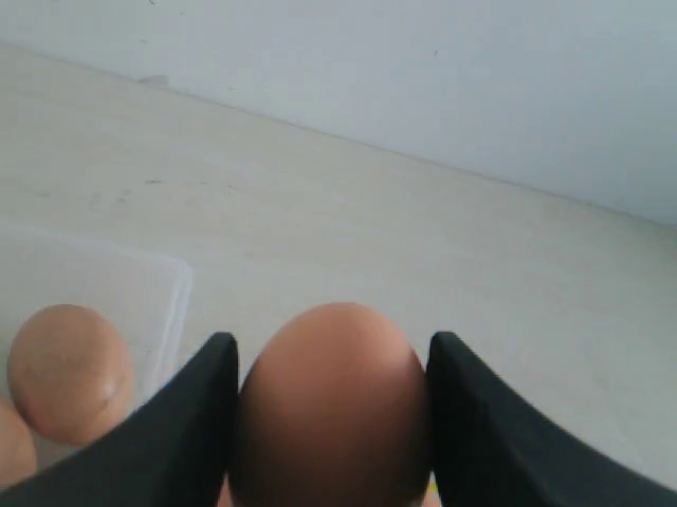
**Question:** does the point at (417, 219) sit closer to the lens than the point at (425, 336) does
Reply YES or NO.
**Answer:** NO

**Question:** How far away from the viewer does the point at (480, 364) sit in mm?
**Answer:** 100 mm

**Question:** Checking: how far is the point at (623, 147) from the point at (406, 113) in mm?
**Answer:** 233 mm

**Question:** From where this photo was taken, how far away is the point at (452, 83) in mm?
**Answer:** 454 mm

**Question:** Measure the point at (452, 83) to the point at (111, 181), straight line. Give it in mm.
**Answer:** 289 mm

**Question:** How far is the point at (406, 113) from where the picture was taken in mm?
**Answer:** 472 mm

